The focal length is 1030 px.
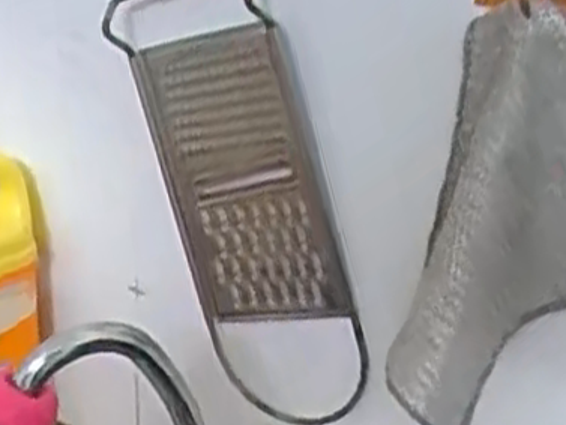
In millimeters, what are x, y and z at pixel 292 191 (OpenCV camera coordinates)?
(5, -12, 592)

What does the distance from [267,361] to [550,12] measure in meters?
0.279

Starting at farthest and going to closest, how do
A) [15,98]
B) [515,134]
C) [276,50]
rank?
[15,98] → [276,50] → [515,134]

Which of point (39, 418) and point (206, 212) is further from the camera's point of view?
point (206, 212)

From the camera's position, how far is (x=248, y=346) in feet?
2.106

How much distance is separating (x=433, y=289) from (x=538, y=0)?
149mm

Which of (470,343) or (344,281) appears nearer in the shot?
(470,343)

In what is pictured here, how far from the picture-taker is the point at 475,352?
1.711 feet

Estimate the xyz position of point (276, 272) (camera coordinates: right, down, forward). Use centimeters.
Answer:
(-0.4, 3.6, 62.1)

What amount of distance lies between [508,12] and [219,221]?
0.739 feet

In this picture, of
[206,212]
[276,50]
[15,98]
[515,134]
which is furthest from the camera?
[15,98]

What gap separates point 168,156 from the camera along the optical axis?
65.4 cm

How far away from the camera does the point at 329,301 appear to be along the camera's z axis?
60.8cm

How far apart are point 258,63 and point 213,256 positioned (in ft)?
0.449

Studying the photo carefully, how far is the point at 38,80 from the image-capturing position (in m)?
0.787

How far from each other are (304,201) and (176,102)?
0.099 m

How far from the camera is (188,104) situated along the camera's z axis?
1.997 feet

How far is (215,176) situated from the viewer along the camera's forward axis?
24.15 inches

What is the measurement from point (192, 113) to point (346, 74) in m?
0.094

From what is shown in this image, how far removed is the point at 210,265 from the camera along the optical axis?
650 millimetres

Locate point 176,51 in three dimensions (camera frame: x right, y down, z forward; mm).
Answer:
(-60, -90, 575)

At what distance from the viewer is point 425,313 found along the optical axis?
51.4cm

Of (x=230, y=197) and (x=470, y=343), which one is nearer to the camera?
(x=470, y=343)
